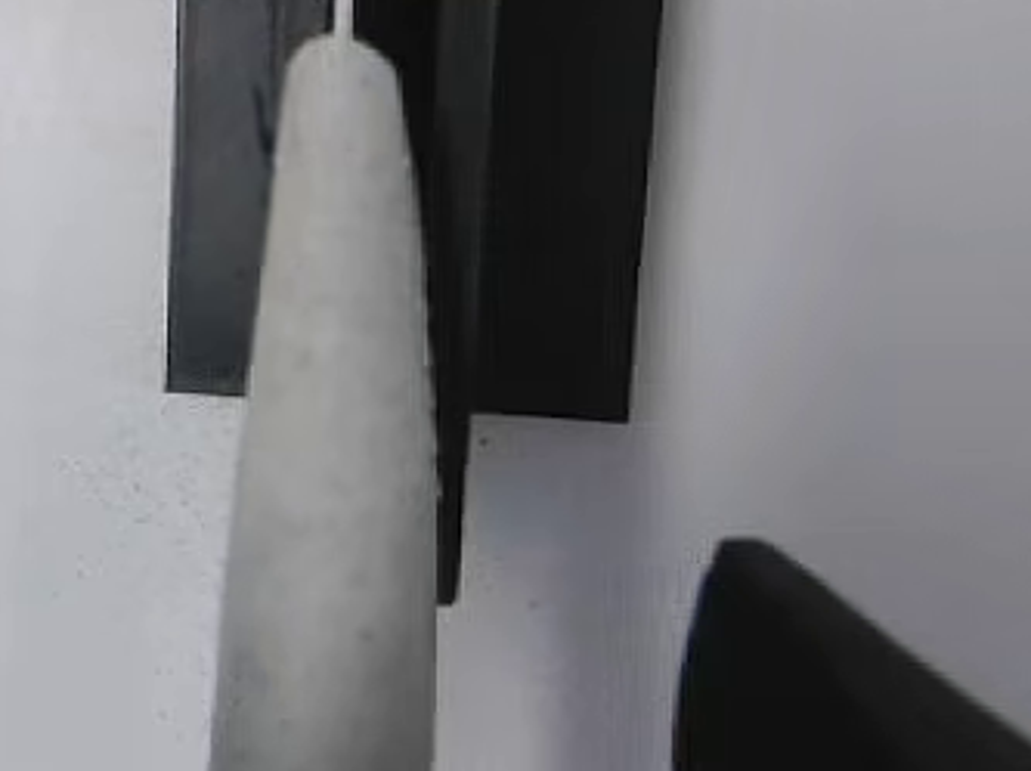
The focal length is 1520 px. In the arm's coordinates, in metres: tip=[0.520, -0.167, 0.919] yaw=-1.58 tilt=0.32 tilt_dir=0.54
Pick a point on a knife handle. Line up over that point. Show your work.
Knife handle: at (323, 602)
Spot straight below the gripper: (295, 677)
Gap right in the image ≈ 0.003 m
Gap up in the image ≈ 0.008 m
Image right, in the arm's axes = (cos(yaw), sin(yaw)) = (cos(-1.58), sin(-1.58)) = (-0.009, -1.000)
Image up, in the arm's axes = (-sin(yaw), cos(yaw)) = (1.000, -0.009)
Move = gap right · image right + gap up · image up = 0.003 · (-0.009, -1.000) + 0.008 · (1.000, -0.009) = (0.008, -0.003) m
Goal = tip + move = (0.520, -0.167) + (0.008, -0.003) = (0.528, -0.170) m
Length of the move = √(0.008² + (-0.003)²) = 0.009 m
Lined up before the move (within 0.02 m)? 0.009 < 0.02, so yes
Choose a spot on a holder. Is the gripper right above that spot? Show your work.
Holder: at (549, 44)
Spot straight below the gripper: (295, 677)
Gap right in the image ≈ 0.020 m
Gap up in the image ≈ 0.055 m
Image right, in the arm's axes = (cos(yaw), sin(yaw)) = (cos(-1.58), sin(-1.58)) = (-0.009, -1.000)
Image up, in the arm's axes = (-sin(yaw), cos(yaw)) = (1.000, -0.009)
Move = gap right · image right + gap up · image up = 0.020 · (-0.009, -1.000) + 0.055 · (1.000, -0.009) = (0.055, -0.020) m
Goal = tip + move = (0.520, -0.167) + (0.055, -0.020) = (0.575, -0.187) m
Length of the move = √(0.055² + (-0.020)²) = 0.059 m
Lined up (within 0.02 m)? 0.059 ≥ 0.02, so no
